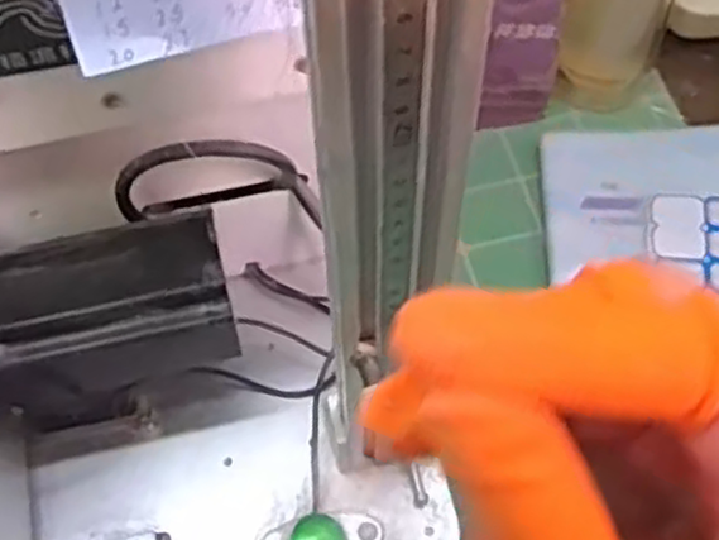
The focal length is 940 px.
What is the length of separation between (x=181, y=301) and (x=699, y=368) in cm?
27.6

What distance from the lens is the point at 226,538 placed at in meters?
0.437

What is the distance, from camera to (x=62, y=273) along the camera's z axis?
39.1 cm

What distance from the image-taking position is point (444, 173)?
255mm

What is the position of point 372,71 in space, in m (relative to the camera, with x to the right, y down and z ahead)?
(0.003, -0.045, 0.217)

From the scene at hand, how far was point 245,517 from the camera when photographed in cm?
44.2

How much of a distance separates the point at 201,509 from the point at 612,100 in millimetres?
352

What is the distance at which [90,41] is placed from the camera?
281mm

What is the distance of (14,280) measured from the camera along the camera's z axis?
385mm

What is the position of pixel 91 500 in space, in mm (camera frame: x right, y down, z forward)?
(-129, 112, 449)

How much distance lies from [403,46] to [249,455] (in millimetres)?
291

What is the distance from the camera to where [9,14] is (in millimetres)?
285

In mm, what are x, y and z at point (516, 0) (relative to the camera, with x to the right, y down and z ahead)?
(80, -137, 492)

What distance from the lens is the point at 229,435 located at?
467mm

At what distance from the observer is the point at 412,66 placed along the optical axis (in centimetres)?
21.9
